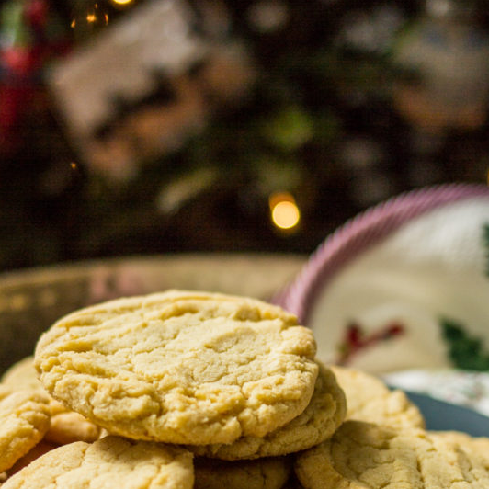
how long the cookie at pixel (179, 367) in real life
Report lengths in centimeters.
7.4 centimetres
